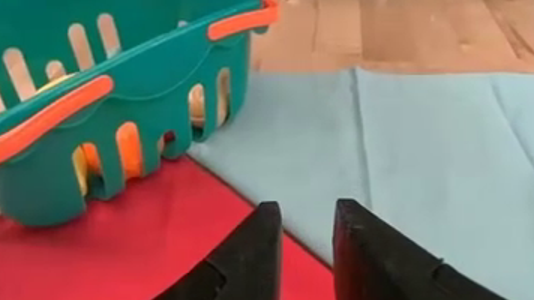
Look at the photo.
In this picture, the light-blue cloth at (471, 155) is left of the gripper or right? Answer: Right.
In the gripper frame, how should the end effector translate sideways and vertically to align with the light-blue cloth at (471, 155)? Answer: 0.129 meters to the right and 0.066 meters down.
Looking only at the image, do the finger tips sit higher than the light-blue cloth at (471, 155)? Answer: No.
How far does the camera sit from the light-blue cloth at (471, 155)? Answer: Approx. 0.326 meters.
